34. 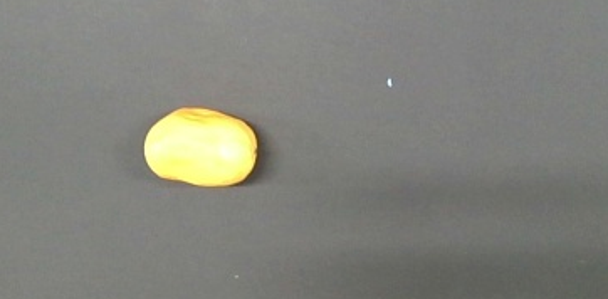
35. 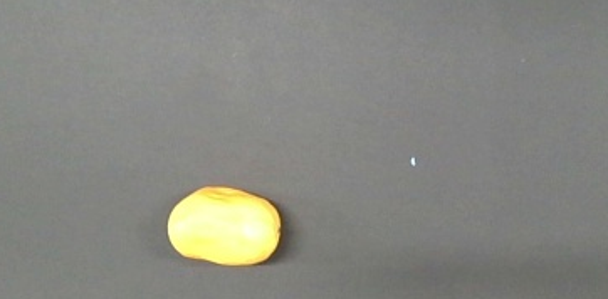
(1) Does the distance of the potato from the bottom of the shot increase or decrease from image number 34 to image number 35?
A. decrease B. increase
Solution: A
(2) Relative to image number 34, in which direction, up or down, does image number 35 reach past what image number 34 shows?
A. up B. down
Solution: A
